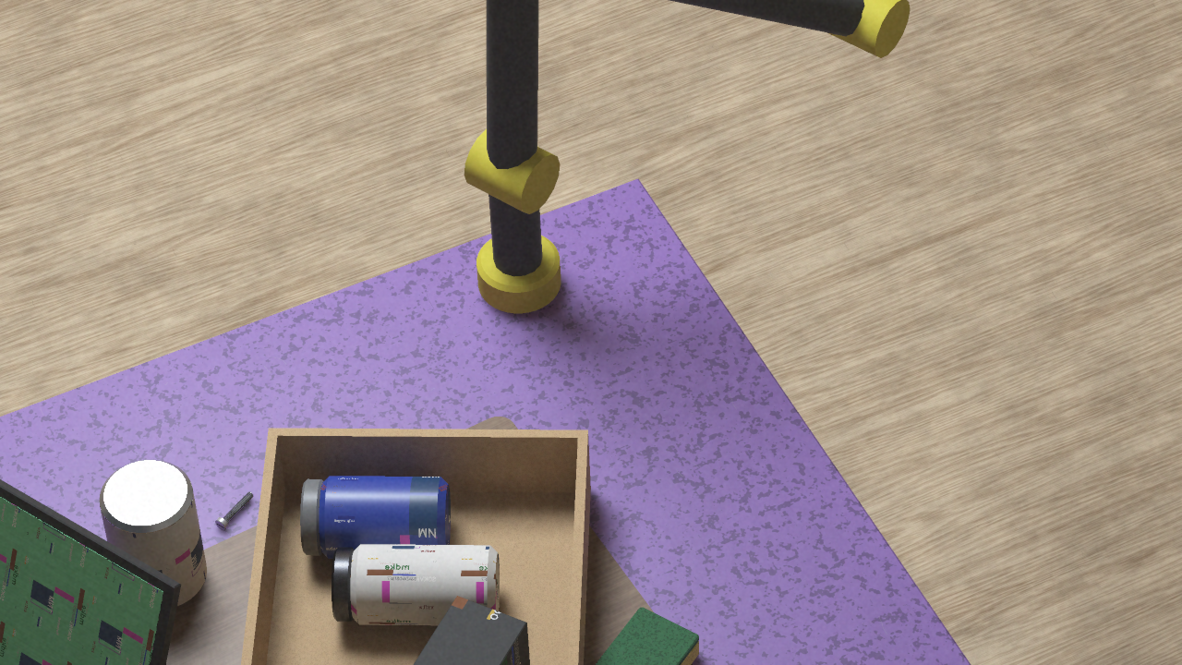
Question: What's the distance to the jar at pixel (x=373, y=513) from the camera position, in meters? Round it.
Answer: Somewhere near 2.9 m.

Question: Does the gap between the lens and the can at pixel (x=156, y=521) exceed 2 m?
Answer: Yep.

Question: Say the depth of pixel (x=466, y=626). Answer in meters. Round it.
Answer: Around 2.8 m.

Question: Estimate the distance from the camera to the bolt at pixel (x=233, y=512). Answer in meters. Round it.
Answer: Close to 3.0 m.

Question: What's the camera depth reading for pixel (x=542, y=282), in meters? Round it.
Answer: It's about 3.1 m away.

